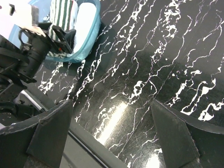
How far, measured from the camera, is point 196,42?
1.174ft

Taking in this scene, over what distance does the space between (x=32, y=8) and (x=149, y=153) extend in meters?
0.418

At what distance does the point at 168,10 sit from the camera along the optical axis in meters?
0.414

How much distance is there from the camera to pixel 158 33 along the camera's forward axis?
1.323 feet

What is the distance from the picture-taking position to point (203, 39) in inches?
13.99

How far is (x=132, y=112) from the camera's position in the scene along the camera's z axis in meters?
0.363

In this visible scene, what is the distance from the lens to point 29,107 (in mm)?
449

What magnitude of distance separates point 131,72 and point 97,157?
0.822 ft

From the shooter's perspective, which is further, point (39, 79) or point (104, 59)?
point (39, 79)

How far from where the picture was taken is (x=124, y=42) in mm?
434

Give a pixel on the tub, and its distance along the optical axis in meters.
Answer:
(84, 52), 0.414 meters

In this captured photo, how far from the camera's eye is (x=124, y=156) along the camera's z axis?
33.9 cm

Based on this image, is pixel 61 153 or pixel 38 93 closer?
pixel 61 153

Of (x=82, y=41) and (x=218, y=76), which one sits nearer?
(x=218, y=76)

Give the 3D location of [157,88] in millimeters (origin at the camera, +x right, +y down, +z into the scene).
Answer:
(116, 8, 359)

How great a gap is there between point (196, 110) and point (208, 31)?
212 mm

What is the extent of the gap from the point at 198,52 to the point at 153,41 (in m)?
0.124
